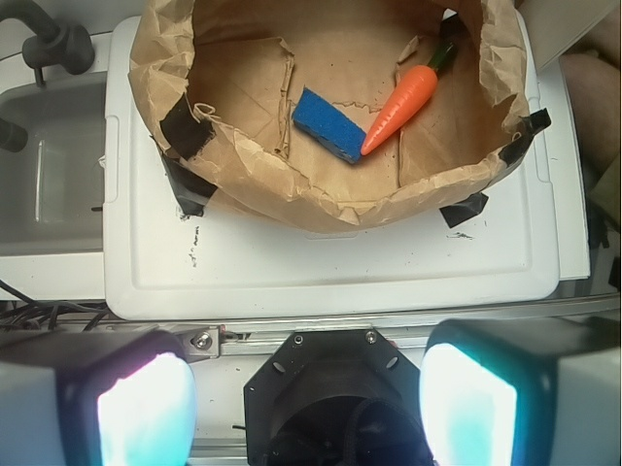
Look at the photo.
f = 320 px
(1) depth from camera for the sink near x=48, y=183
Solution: 33.4 cm
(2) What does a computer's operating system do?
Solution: It manages the computer's hardware and lets other programs run on it.
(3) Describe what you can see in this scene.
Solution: A brown paper bag, held in place with black tape, sits on a white plastic surface with a few items inside it. A grey sink and a dark faucet are on the left. Parts of a gripper with brightly glowing ends show along the bottom edge.
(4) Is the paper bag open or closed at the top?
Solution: The paper bag is wide open at the top.
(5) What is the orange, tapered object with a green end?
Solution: A carrot, probably a toy one
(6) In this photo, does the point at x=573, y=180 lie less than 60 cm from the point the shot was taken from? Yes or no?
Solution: yes
